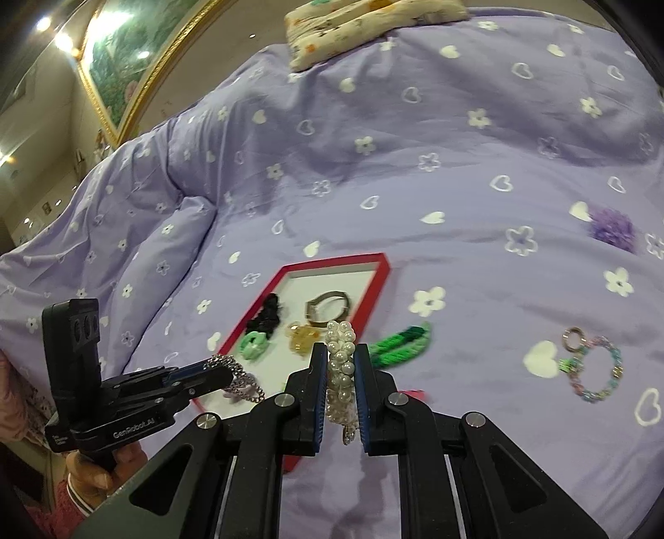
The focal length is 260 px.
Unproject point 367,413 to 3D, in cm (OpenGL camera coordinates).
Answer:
(1.0, -4.1, -7.3)

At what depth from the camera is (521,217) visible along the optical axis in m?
0.28

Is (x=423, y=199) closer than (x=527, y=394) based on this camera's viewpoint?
No

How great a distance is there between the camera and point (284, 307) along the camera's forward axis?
1.362 ft

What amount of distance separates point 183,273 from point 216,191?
29.6 cm

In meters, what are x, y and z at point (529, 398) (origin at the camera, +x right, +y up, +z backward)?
(0.162, -0.096, -0.154)

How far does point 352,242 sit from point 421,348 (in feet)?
0.82

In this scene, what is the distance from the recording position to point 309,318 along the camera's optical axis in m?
0.33

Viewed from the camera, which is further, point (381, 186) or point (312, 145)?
point (312, 145)

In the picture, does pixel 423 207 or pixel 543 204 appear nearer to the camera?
pixel 543 204

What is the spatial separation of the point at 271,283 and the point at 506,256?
0.38m

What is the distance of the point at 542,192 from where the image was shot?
0.28m

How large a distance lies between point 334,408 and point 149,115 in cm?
157.3

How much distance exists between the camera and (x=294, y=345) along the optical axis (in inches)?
12.13

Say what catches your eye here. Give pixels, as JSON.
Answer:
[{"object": "white pearl bracelet", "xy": [340, 344]}]

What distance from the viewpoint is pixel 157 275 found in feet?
2.12

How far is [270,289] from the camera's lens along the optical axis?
17.62 inches

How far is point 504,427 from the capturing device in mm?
149
